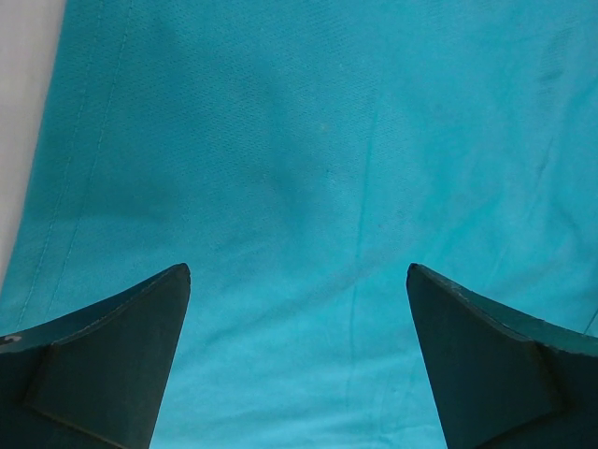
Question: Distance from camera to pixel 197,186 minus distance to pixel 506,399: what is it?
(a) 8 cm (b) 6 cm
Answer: (a) 8 cm

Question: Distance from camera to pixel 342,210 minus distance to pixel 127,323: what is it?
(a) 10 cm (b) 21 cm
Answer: (a) 10 cm

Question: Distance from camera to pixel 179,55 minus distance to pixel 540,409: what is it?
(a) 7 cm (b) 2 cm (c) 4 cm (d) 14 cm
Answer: (a) 7 cm

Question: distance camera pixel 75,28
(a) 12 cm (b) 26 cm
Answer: (a) 12 cm

